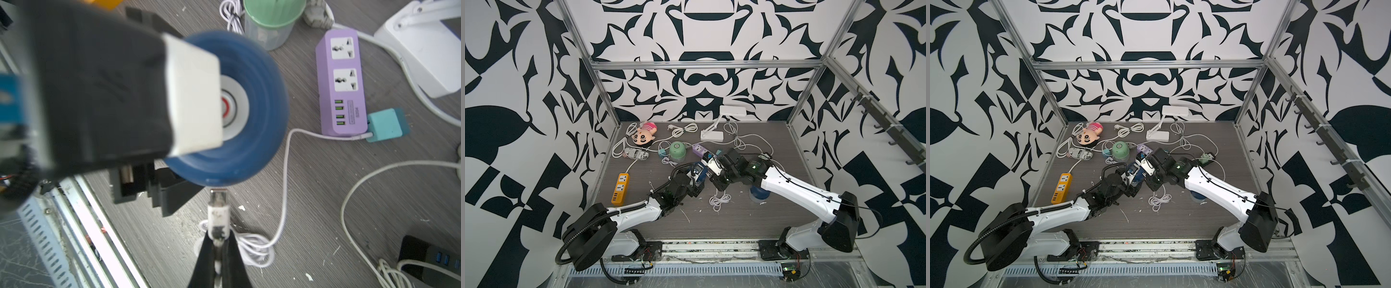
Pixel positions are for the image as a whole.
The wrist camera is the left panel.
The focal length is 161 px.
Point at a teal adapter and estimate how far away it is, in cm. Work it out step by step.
Pixel: (387, 124)
Endpoints: (383, 110), (389, 138)
Apparent size = sqrt((389 - 383)**2 + (138 - 110)**2) = 29 px
Real size ~ 4.1 cm
Depth = focal length * real size / apparent size = 161 * 4.1 / 29 = 22.8 cm
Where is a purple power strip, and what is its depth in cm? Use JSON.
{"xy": [340, 84], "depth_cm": 24.3}
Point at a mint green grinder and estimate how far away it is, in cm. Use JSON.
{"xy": [272, 20], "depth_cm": 22.0}
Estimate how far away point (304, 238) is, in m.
0.250
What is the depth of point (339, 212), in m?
0.250
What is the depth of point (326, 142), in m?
0.265
